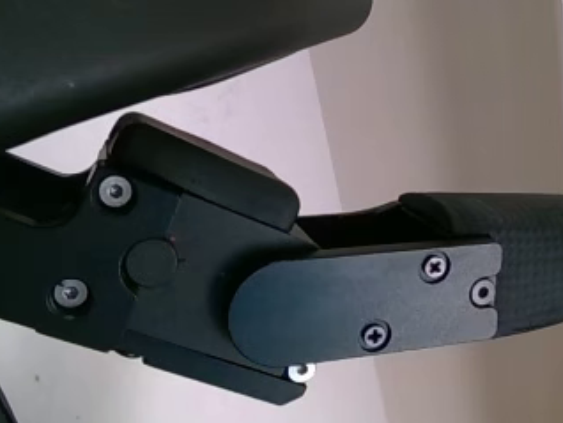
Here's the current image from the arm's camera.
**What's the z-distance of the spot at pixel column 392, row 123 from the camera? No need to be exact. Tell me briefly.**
Maybe 631 mm.

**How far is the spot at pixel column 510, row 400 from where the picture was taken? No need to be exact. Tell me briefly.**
About 738 mm from the camera.

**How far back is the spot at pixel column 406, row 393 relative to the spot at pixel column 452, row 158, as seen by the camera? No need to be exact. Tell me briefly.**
126 mm more distance.

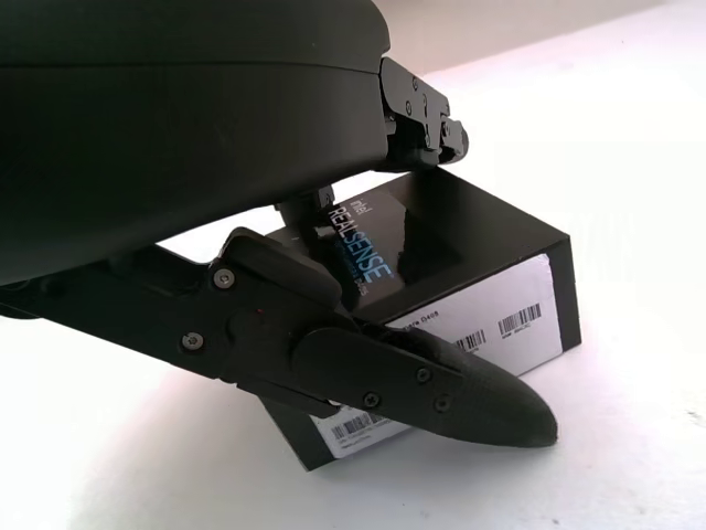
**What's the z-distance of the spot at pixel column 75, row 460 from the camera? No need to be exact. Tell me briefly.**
Maybe 177 mm.

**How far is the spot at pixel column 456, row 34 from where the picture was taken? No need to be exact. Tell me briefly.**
About 471 mm from the camera.

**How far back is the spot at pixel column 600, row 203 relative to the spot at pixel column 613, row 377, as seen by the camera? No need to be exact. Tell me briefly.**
64 mm more distance.

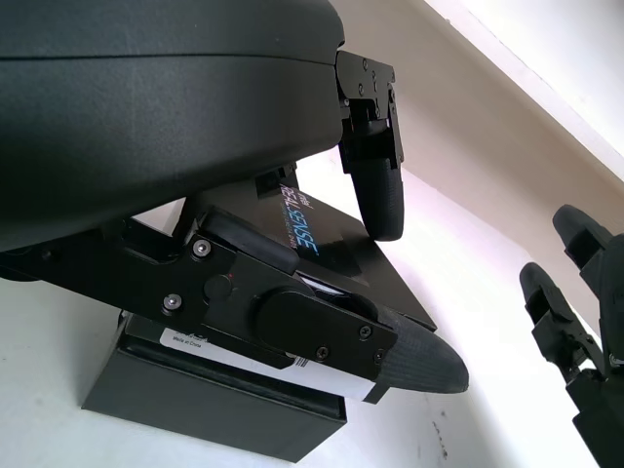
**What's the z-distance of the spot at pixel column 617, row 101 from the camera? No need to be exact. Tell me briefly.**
Maybe 706 mm.

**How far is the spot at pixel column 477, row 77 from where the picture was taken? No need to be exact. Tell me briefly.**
About 584 mm from the camera.

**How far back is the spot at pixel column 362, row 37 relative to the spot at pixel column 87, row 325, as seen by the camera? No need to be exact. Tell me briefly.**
404 mm more distance.

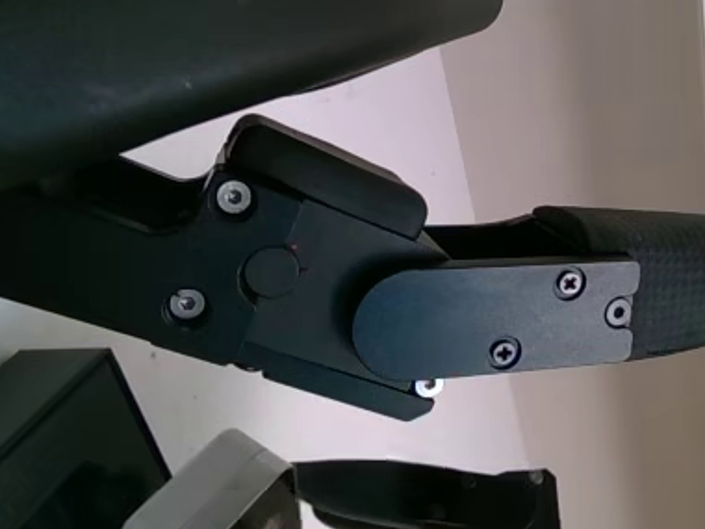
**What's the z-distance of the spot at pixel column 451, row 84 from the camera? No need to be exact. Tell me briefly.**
Maybe 626 mm.

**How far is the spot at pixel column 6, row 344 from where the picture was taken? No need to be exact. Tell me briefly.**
About 241 mm from the camera.

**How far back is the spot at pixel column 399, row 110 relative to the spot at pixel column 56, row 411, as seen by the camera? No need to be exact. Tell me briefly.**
322 mm more distance.

